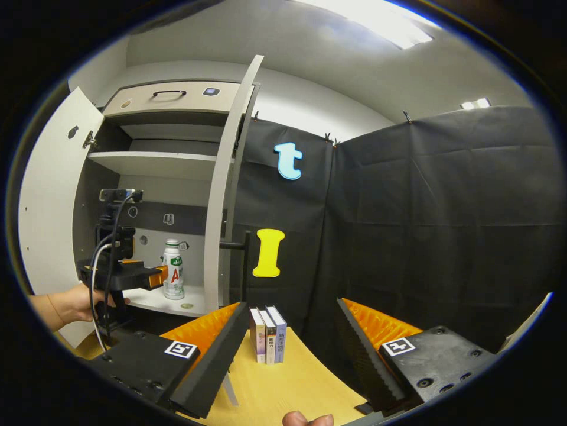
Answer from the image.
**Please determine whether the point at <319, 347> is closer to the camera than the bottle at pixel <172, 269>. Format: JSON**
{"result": false}

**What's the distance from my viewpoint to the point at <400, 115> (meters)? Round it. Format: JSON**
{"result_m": 2.28}

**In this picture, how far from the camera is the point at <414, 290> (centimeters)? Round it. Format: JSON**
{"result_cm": 62}

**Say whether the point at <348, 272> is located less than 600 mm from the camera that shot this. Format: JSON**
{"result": false}

